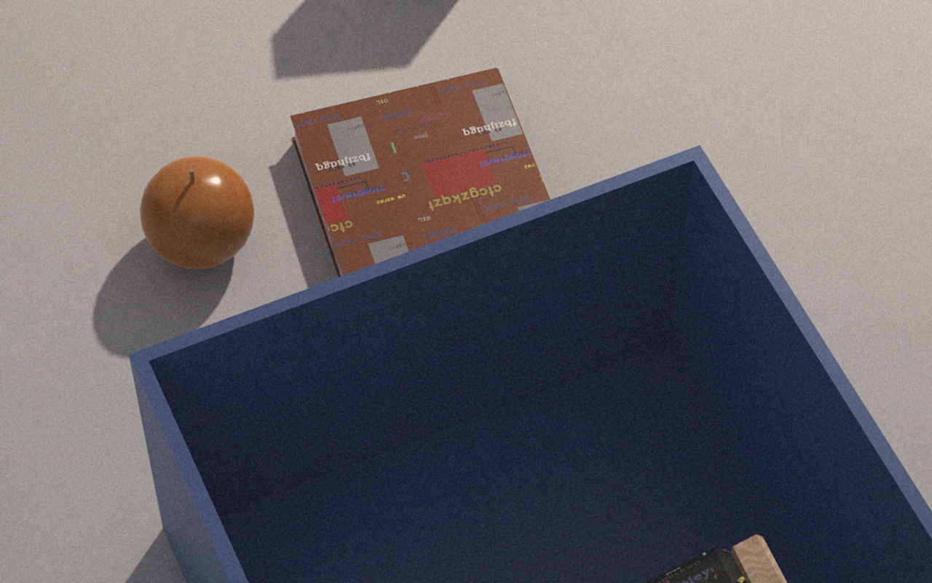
The camera is separated from the point at (137, 543) by 1.28 m.
distance from the point at (806, 299) to the point at (479, 386) is roughly 0.20 m
Going straight from the point at (137, 543) to the point at (82, 126) covers 0.28 m.
The depth of the point at (314, 497) is 1.30 m.
The camera's distance to the point at (479, 386) comes out to 1.30 m.
The direct distance between the point at (314, 497) and the point at (646, 291) works out to 0.21 m.
In this image, the depth of the point at (806, 299) is roughly 1.37 m.
